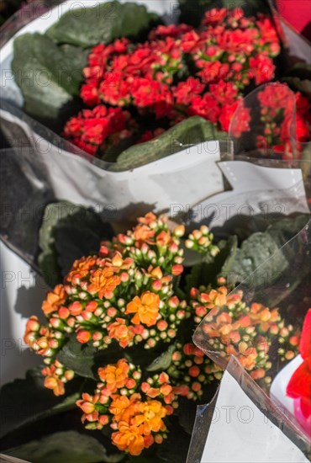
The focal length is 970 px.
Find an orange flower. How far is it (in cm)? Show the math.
Pixel: (150, 417)
Edge pixels: (144, 433), (155, 401)
Span in pixels = √((155 - 144)² + (433 - 401)²) = 34 px
True span ≈ 1.6 cm
Distance = focal length · true span / span in pixels = 970 · 1.6 / 34 = 45.6 cm
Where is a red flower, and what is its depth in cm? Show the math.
Pixel: (261, 69)
Edge pixels: (260, 55), (262, 82)
Span in pixels = √((262 - 260)² + (82 - 55)²) = 27 px
True span ≈ 1.6 cm
Distance = focal length · true span / span in pixels = 970 · 1.6 / 27 = 57.5 cm
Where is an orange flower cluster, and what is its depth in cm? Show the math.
Pixel: (117, 294)
Edge pixels: (34, 349), (181, 252)
Span in pixels = √((181 - 34)² + (349 - 252)²) = 176 px
True span ≈ 8.7 cm
Distance = focal length · true span / span in pixels = 970 · 8.7 / 176 = 47.9 cm
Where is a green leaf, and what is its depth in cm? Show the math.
Pixel: (168, 143)
Edge pixels: (110, 167), (213, 125)
Span in pixels = √((213 - 110)² + (167 - 125)²) = 111 px
True span ≈ 6.0 cm
Distance = focal length · true span / span in pixels = 970 · 6.0 / 111 = 52.4 cm
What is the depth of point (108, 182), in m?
0.526
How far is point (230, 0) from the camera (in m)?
0.607
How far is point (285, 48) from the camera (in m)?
0.586
